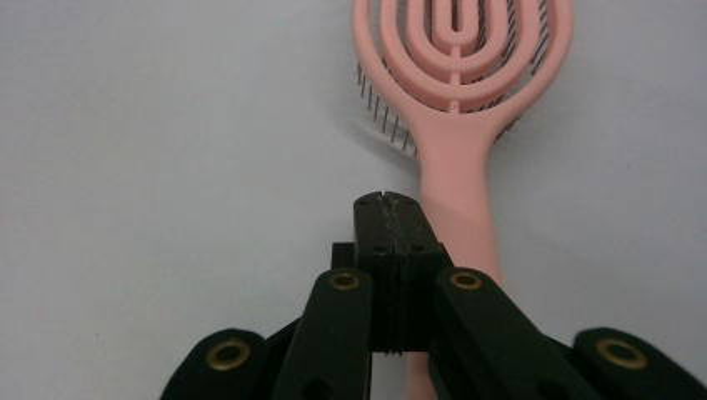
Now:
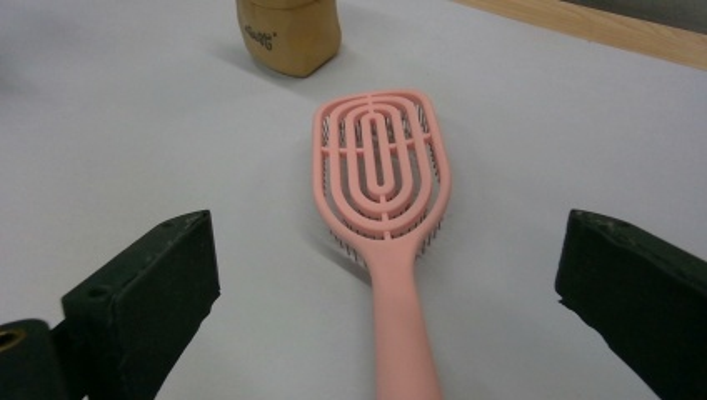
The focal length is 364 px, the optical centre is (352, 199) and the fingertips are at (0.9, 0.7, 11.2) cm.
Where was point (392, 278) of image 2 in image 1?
[452, 167]
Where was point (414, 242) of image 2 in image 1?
[493, 124]
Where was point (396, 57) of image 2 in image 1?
out of view
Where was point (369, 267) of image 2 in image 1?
[419, 149]
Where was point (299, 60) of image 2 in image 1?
out of view
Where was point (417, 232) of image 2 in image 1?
[500, 110]
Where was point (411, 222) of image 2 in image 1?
[493, 94]
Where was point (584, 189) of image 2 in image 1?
out of view
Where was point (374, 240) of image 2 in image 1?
[433, 110]
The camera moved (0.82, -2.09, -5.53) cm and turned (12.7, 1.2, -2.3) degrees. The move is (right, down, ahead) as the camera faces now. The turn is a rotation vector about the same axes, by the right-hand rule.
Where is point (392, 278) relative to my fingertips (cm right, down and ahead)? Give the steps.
Same point in image 1: (452, 167)
Lens distortion: small
Corrected for the turn = (452, 167) rotated by (-12.7, -1.2, 2.3) degrees = (444, 252)
Shift in x = 444 - 392 = 52 px
Pixels from centre = 444 - 352 = 92 px
Depth = (focal length * move right - pixels from centre * move ahead) / shift = (364 * 0.82 - 92 * (-5.53)) / 52 = (298.48 - (-508.76)) / 52 = 807.24 / 52 = 15.5 cm
Right of the camera = (x - centre x) * depth / focal length = (392 - 352) * 15.5 / 364 = 1.7 cm
Down from the camera = (y - centre y) * depth / focal length = (278 - 199) * 15.5 / 364 = 3.4 cm
From the fingertips = (right, down, depth) - fingertips = (1.7, 3.4, 15.5) - (0.9, 0.7, 11.2) = (0.8, 2.7, 4.3) cm
Between the fingers? no
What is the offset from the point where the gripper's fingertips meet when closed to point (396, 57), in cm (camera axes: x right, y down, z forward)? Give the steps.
Same point in image 1: out of view, so can't triangulate
Depth by eye: about 30.6 cm
Right of the camera = (x - centre x) * depth / focal length = (396 - 352) * 30.6 / 364 = 3.7 cm
Down from the camera = (y - centre y) * depth / focal length = (57 - 199) * 30.6 / 364 = -11.9 cm
From the fingertips = (right, down, depth) - fingertips = (3.7, -11.9, 30.6) - (0.9, 0.7, 11.2) = (2.8, -12.6, 19.4) cm
Between the fingers? no
